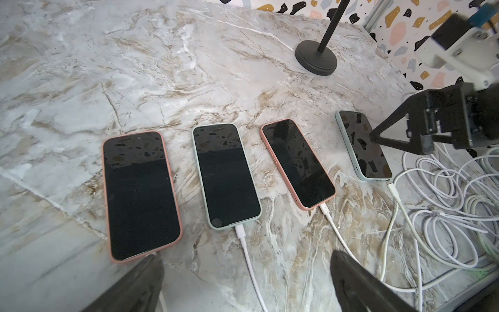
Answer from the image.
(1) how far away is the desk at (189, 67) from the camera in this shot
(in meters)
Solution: 0.335 meters
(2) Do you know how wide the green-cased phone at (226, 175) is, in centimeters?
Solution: 7.1 centimeters
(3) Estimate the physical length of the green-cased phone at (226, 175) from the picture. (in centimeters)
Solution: 14.5 centimeters
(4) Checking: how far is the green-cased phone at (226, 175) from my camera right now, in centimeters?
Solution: 24.5 centimeters
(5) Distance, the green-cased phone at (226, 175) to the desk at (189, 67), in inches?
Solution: 8.8 inches
